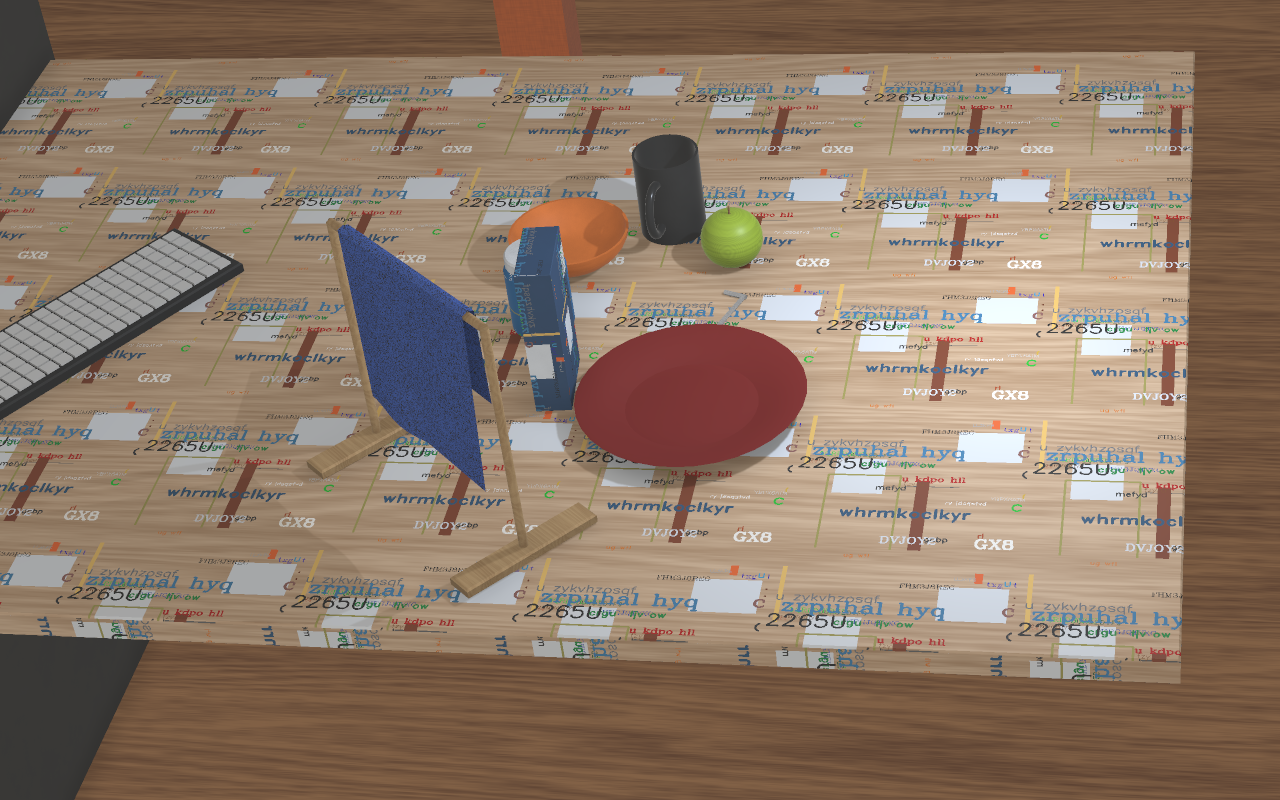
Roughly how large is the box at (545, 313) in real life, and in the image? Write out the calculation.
True size: about 19.6 cm
Opposite edges: (532, 227), (561, 409)
Size in pixels = sqrt((561 - 532)^2 + (409 - 227)^2) = 184 px
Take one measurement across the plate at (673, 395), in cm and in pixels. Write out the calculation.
True size: about 24.3 cm
Opposite edges: (575, 395), (805, 395)
Size in pixels = 805 - 575 = 230 px
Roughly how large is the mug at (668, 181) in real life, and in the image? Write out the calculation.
True size: about 12.6 cm
Opposite edges: (663, 135), (675, 244)
Size in pixels = sqrt((675 - 663)^2 + (244 - 135)^2) = 110 px
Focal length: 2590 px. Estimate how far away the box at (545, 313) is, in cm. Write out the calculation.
Distance = focal length * true size / size in pixels = 2590 * 19.6 / 184 = 275.9 cm
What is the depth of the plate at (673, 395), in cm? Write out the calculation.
Distance = focal length * true size / size in pixels = 2590 * 24.3 / 230 = 273.6 cm
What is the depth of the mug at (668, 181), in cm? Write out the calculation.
Distance = focal length * true size / size in pixels = 2590 * 12.6 / 110 = 296.7 cm
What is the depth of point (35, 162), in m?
3.28
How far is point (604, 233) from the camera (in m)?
2.98
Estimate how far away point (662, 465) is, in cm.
261.9
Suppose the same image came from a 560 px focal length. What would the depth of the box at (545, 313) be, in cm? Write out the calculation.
Distance = focal length * true size / size in pixels = 560 * 19.6 / 184 = 59.7 cm
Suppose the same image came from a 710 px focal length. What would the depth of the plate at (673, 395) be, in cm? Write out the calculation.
Distance = focal length * true size / size in pixels = 710 * 24.3 / 230 = 75.0 cm
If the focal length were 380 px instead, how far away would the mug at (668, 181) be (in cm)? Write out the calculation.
Distance = focal length * true size / size in pixels = 380 * 12.6 / 110 = 43.5 cm
